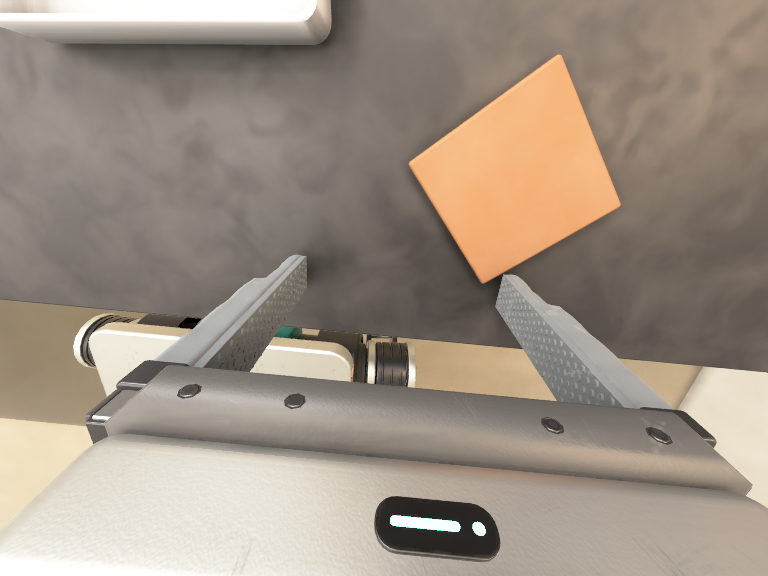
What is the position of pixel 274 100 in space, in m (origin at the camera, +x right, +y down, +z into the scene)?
(-0.062, -0.107, 0.177)

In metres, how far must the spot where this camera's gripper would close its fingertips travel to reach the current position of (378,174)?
0.070

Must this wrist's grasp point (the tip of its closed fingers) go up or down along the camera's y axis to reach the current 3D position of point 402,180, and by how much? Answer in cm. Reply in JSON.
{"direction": "up", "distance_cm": 6.2}

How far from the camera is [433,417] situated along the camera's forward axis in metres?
0.069

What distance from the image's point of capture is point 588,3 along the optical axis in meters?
0.154

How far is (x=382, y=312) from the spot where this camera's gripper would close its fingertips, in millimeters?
32

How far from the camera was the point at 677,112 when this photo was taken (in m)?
0.171

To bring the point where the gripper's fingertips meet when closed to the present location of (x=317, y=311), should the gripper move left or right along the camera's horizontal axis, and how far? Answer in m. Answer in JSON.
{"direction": "left", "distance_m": 0.062}

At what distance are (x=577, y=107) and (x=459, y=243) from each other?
0.093m

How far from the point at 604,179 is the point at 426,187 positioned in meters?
0.102

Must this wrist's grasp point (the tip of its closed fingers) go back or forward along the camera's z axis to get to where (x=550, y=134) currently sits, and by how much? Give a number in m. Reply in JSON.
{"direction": "back", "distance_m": 0.037}

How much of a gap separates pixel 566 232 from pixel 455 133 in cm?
9.1

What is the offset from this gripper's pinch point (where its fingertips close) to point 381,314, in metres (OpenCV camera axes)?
(-0.014, 0.024, 0.020)

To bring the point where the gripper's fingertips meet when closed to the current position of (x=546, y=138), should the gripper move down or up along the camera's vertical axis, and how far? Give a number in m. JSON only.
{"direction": "up", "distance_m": 0.078}

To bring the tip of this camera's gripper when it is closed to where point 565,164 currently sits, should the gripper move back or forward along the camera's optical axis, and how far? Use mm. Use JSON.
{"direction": "back", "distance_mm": 32}

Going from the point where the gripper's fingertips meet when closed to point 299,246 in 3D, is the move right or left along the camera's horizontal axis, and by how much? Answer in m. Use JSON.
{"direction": "left", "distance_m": 0.070}

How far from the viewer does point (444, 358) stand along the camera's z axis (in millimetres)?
1125

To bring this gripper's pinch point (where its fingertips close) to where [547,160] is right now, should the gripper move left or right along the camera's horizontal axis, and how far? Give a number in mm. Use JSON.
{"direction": "right", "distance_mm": 80}

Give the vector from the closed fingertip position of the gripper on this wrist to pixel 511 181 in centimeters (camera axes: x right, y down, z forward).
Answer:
(6.2, -5.8, -2.7)

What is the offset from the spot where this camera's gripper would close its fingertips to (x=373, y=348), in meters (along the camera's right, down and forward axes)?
(-0.030, 0.103, 0.300)
